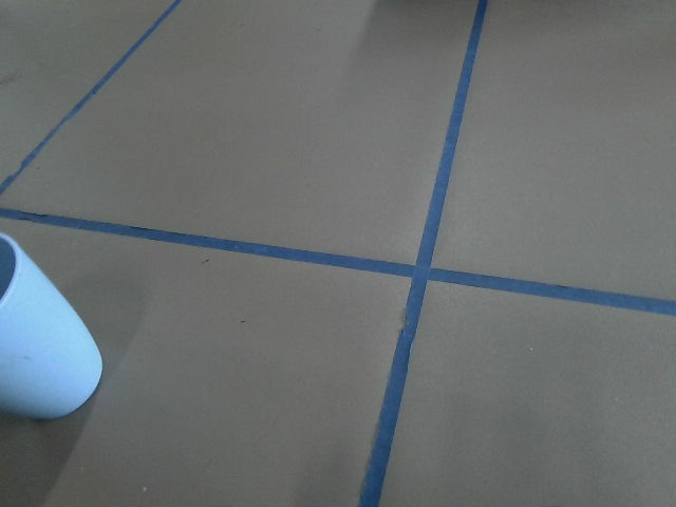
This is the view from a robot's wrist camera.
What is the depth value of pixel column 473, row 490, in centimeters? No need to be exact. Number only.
25
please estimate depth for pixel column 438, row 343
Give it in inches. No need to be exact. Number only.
12
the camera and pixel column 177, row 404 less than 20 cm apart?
nope
